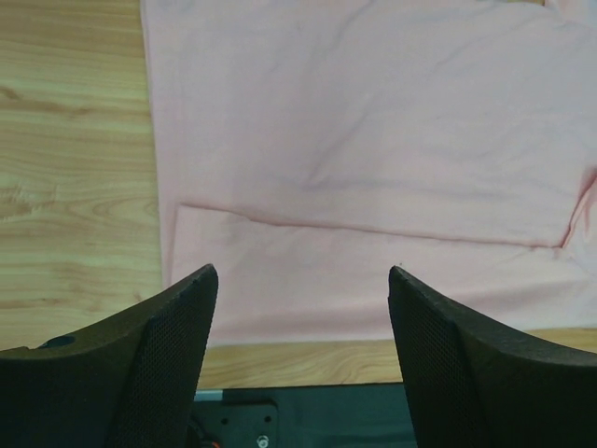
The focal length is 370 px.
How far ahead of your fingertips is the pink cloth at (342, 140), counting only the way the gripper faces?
Approximately 20.7 cm.
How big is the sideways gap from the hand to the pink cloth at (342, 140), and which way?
Maybe 3.6 cm to the right.
